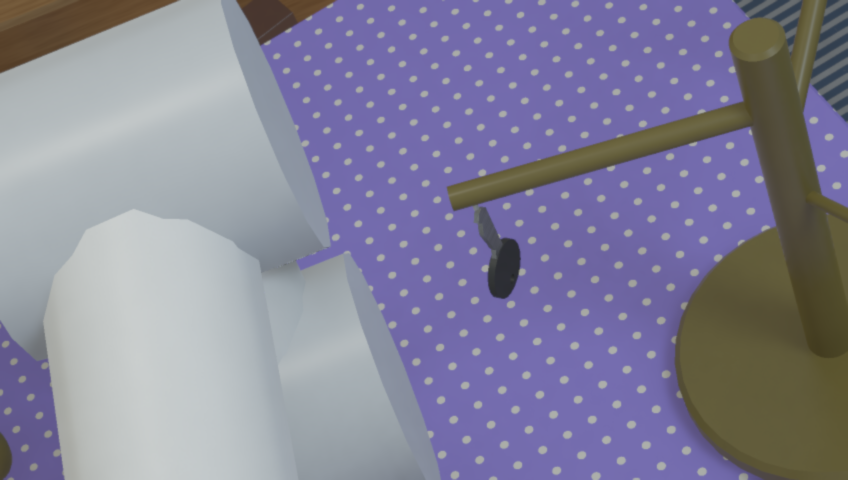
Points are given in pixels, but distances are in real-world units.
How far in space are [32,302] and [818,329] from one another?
1.241 feet

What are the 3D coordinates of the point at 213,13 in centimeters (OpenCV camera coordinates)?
(-7.1, -7.6, 72.1)

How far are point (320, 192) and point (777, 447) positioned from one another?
11.75 inches

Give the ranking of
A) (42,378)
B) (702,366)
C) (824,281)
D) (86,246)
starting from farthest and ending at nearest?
(42,378) > (702,366) > (824,281) > (86,246)

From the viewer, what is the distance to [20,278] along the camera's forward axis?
2.344 ft

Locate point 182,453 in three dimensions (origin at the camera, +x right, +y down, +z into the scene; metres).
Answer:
(-0.076, 0.067, 0.678)

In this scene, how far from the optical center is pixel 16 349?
1.12m

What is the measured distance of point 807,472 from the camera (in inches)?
36.73

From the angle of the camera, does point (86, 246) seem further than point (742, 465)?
No

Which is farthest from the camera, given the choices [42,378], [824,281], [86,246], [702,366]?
[42,378]

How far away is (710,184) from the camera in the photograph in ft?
3.46

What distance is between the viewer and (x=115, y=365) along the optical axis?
69.2 cm

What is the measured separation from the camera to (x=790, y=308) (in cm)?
98.3

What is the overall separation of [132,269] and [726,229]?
1.351 feet

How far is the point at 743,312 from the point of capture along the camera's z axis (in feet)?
3.25

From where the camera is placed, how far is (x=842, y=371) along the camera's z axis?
3.138 feet

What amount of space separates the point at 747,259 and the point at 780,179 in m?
0.15

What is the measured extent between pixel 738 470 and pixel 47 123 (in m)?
0.39

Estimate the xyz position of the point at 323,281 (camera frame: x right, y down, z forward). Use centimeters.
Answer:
(-3.6, 1.5, 78.0)

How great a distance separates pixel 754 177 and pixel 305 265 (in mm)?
231

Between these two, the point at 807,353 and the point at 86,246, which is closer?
the point at 86,246

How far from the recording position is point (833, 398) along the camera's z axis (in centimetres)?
95.0
